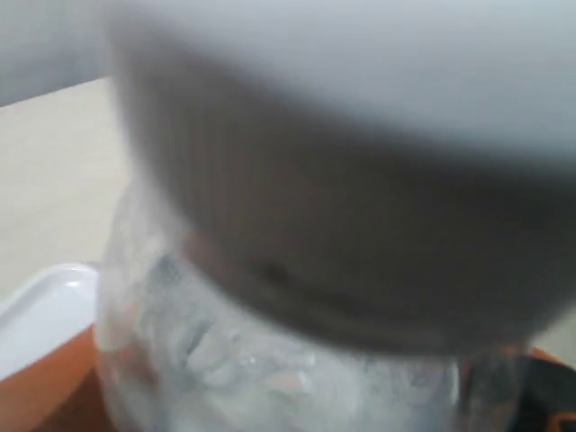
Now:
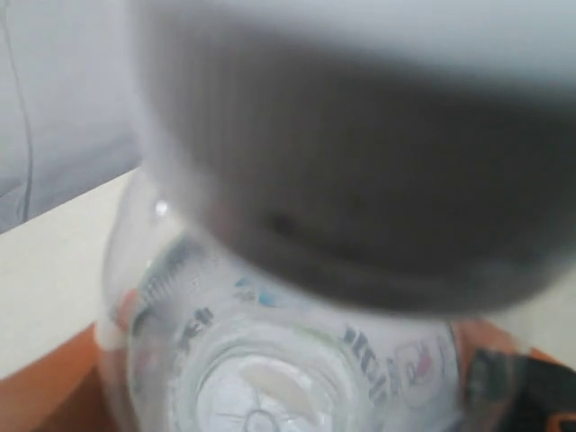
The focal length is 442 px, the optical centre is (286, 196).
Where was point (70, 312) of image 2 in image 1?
out of view
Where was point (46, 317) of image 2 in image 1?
out of view
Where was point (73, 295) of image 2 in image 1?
out of view
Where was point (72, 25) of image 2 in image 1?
out of view
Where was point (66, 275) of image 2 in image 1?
out of view
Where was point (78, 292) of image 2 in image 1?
out of view
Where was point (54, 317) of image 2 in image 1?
out of view
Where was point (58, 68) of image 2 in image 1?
out of view
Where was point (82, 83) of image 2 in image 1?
out of view
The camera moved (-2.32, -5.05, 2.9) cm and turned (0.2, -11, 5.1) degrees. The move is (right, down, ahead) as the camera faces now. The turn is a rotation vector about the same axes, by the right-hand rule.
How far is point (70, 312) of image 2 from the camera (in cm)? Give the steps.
In image 1: out of view, so can't triangulate
Estimated depth ≈ 40.8 cm
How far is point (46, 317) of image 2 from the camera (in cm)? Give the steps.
In image 1: out of view, so can't triangulate
Estimated depth ≈ 40.6 cm
